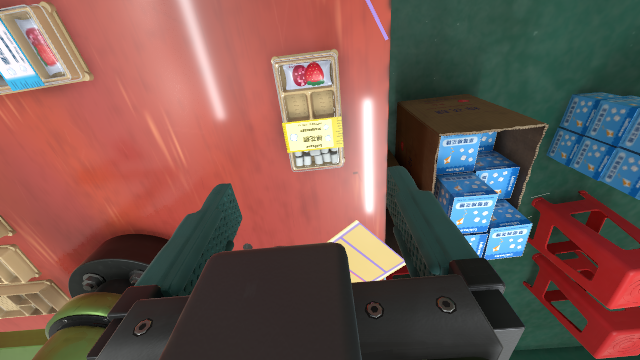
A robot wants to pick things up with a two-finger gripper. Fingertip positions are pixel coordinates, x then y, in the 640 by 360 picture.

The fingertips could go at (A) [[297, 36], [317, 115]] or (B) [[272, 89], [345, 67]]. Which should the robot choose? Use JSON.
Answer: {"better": "B", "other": "finger_hits_object"}

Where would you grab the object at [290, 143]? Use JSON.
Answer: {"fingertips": [[273, 120], [350, 111]]}

